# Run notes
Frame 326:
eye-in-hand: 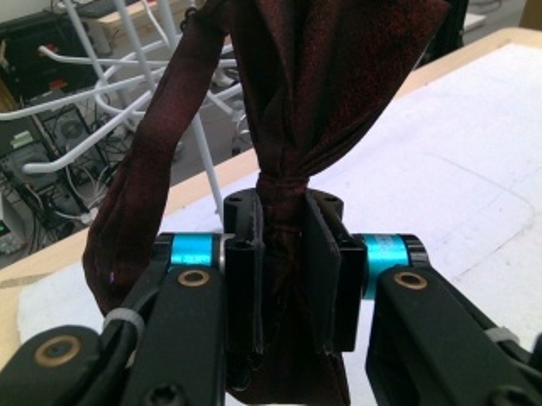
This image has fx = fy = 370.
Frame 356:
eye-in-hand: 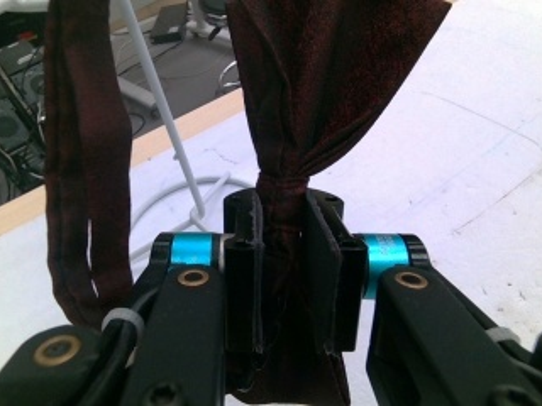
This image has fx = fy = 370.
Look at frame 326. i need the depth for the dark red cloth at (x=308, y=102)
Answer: 88 mm
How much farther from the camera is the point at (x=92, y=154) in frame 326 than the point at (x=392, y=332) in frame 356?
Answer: 1505 mm
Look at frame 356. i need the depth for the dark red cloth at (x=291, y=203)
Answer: 100 mm
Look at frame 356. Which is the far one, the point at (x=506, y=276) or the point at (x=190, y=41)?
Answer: the point at (x=190, y=41)
